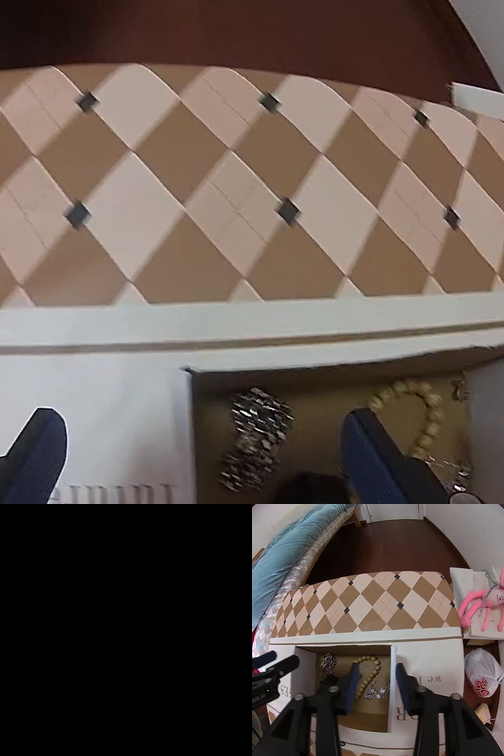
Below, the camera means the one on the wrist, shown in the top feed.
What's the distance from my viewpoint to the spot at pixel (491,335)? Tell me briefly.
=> 259 millimetres.
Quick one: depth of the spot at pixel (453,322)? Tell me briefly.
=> That's 256 millimetres.
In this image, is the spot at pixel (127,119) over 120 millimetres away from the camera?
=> Yes
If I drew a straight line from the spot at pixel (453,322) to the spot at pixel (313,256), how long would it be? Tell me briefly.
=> Looks like 100 millimetres.
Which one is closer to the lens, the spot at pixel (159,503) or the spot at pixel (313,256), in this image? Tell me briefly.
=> Going with the spot at pixel (159,503).
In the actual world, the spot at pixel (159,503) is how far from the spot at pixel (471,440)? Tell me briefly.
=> They're about 182 millimetres apart.
